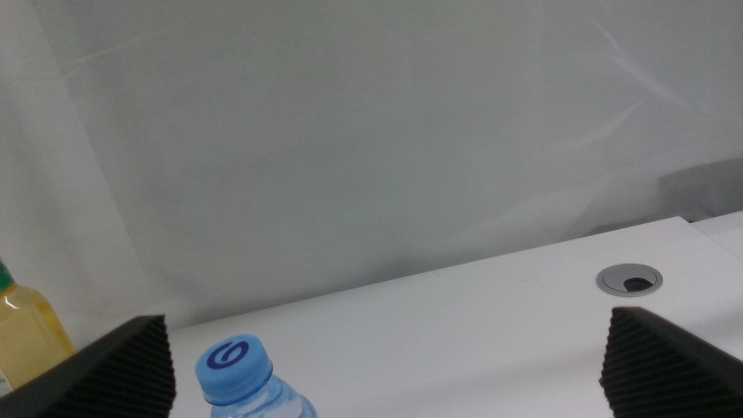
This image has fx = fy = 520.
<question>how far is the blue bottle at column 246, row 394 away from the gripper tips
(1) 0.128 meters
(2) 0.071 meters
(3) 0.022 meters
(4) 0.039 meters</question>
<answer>(1) 0.128 meters</answer>
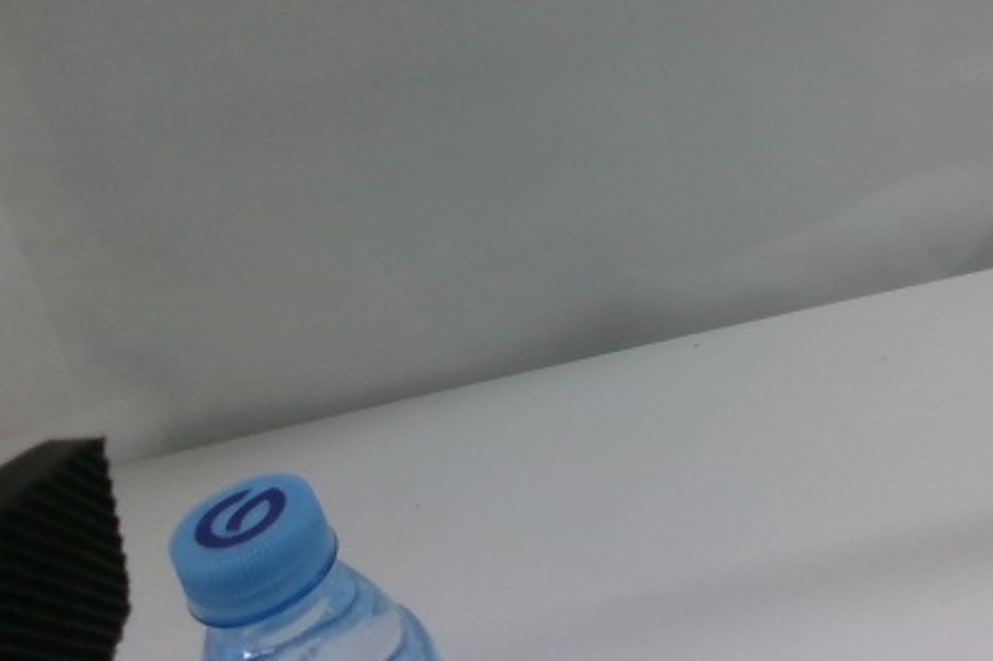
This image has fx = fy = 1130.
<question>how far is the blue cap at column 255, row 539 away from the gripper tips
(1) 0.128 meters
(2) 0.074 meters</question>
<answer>(1) 0.128 meters</answer>
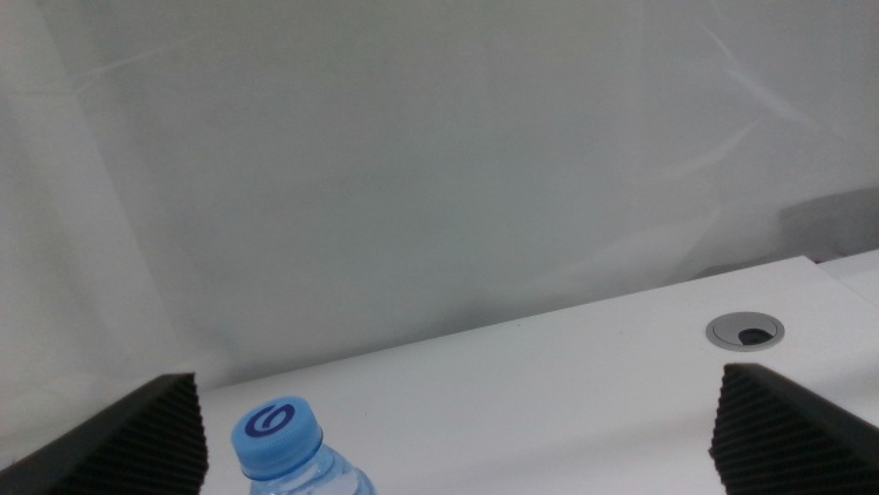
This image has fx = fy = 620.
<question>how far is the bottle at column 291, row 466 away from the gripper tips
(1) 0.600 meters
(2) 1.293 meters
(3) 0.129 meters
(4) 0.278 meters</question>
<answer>(3) 0.129 meters</answer>
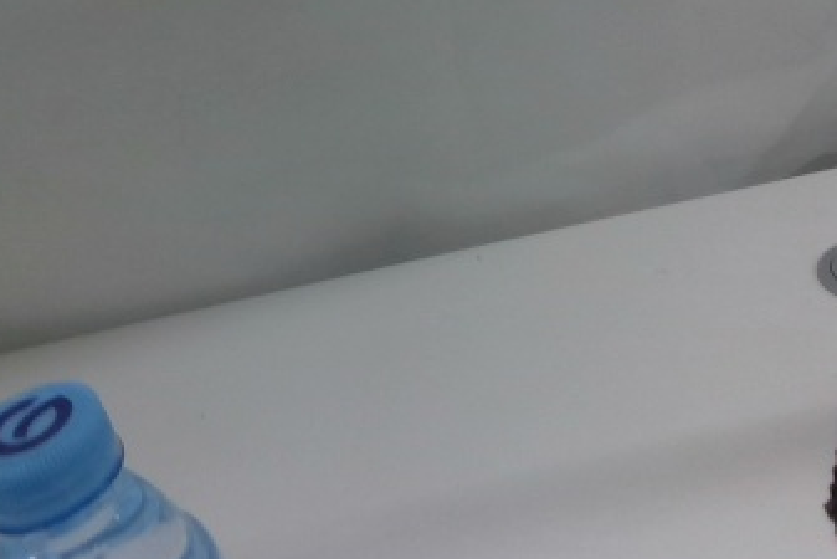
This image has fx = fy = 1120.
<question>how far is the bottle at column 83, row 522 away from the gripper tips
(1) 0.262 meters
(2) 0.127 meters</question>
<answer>(2) 0.127 meters</answer>
